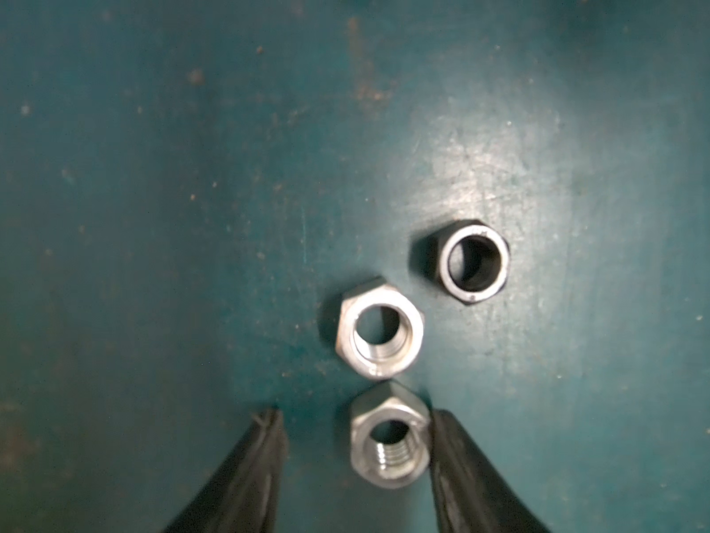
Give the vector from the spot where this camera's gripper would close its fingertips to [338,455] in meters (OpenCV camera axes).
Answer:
(-0.006, 0.009, 0.002)

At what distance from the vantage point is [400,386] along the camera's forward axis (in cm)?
9.6

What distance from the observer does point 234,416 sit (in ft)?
0.312

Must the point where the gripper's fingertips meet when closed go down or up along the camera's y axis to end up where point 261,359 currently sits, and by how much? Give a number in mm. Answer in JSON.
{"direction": "up", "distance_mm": 21}

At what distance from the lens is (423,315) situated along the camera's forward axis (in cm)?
9.3

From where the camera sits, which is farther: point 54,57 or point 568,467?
point 568,467

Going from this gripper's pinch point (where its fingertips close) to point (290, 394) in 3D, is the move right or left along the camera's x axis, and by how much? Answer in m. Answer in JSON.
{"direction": "left", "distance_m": 0.021}

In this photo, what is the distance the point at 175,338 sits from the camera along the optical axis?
0.300 feet

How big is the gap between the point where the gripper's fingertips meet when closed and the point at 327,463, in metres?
0.015

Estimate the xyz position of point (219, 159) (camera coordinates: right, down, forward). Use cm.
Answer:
(-3.9, -2.9, 8.6)

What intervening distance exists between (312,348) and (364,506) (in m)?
0.054

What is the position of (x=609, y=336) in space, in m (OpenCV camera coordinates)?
(0.083, 0.021, 0.098)

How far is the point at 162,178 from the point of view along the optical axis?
0.086 meters

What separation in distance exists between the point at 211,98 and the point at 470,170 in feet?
0.256

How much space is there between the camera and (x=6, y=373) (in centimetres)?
9.0

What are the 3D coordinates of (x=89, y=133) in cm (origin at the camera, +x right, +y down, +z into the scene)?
(-7.5, -3.5, 8.4)

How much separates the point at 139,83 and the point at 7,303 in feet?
0.235

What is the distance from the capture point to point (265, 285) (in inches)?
3.58

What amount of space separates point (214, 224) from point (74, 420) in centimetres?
7.2

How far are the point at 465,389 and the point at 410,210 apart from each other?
5.7cm

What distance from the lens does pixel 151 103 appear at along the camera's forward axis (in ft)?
0.273

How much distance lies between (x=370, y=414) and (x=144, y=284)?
0.249 ft

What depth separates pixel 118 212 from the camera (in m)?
0.086
